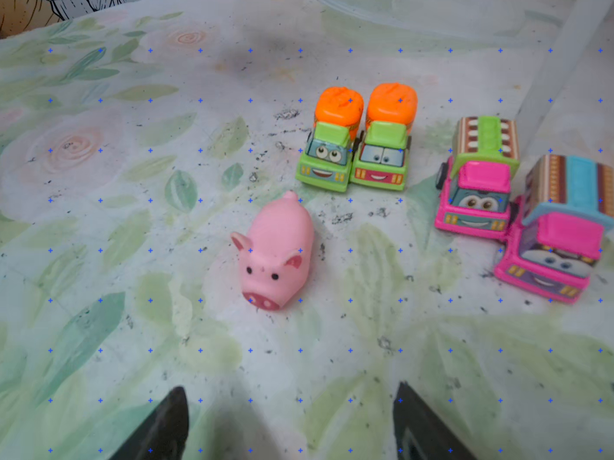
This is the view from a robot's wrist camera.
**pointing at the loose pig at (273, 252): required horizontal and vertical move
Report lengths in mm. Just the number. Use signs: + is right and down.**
[-6, -28]

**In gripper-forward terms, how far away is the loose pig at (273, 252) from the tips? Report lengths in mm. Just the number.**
41

